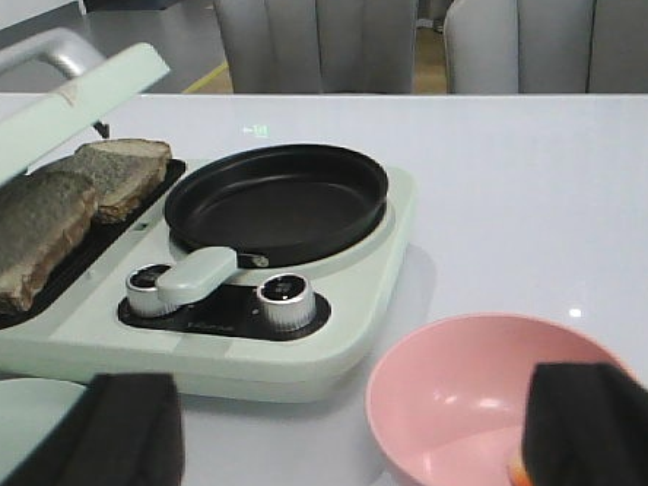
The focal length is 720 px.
[request] What distance separates point (553, 206) from the camera?
[reply] 0.619 meters.
[request] Which lies at a shorter distance from the camera: point (362, 418) or point (496, 99)?
[reply] Point (362, 418).
[request] From the camera, how far is point (28, 364)?
[reply] 0.444 meters.
